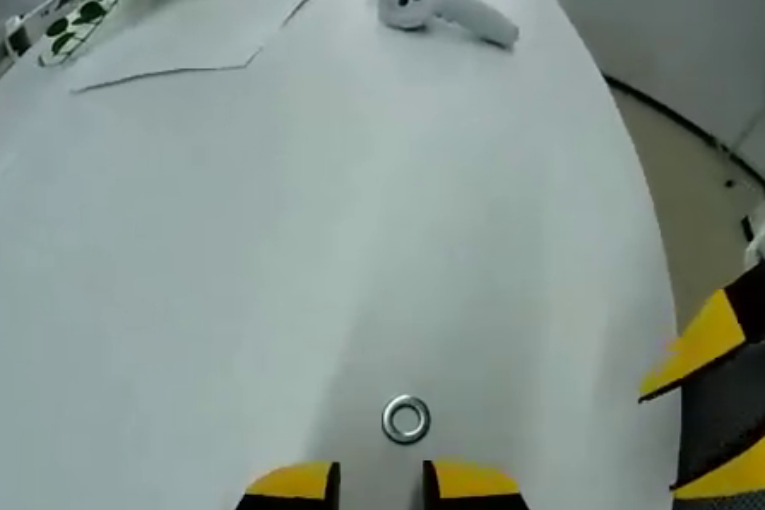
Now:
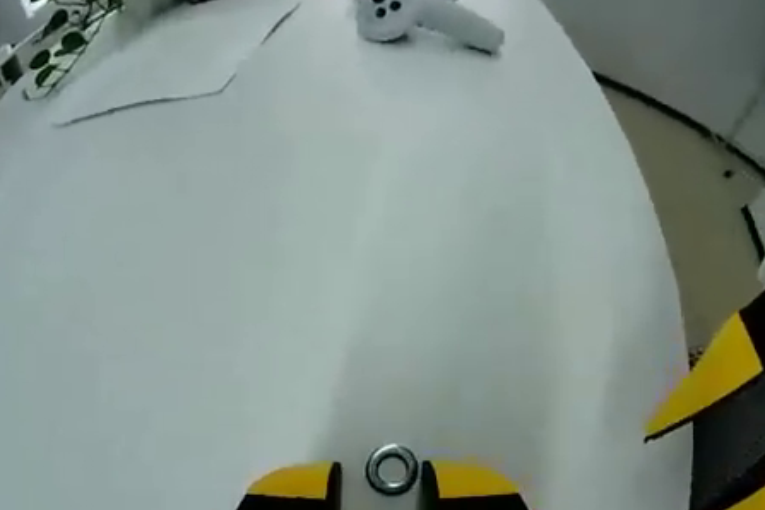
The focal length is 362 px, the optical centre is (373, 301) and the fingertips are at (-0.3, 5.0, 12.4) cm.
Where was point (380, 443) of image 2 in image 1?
[394, 397]
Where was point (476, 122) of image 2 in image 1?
[490, 111]
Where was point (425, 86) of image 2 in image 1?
[442, 74]
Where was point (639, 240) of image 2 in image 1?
[637, 238]
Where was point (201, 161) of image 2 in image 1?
[223, 131]
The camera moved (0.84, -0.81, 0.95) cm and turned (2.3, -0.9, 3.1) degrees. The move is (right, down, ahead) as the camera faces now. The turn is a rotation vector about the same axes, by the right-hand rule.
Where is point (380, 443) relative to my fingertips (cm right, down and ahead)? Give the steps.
In image 1: (394, 397)
Lens distortion: too large to triangulate
Depth by eye: about 13.2 cm
Right of the camera: about 0.3 cm
Down from the camera: about 5.5 cm
From the fingertips = (right, down, depth) - fingertips = (0.3, 5.5, 13.2) - (-0.3, 5.0, 12.4) = (0.6, 0.5, 0.8) cm
Between the fingers? maybe
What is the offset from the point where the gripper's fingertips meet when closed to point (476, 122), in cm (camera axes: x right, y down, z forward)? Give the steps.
In image 1: (490, 111)
Lens distortion: too large to triangulate
Depth by eye: about 21.2 cm
Right of the camera: about 6.8 cm
Down from the camera: about -11.8 cm
From the fingertips = (right, down, depth) - fingertips = (6.8, -11.8, 21.2) - (-0.3, 5.0, 12.4) = (7.1, -16.8, 8.8) cm
Between the fingers? no
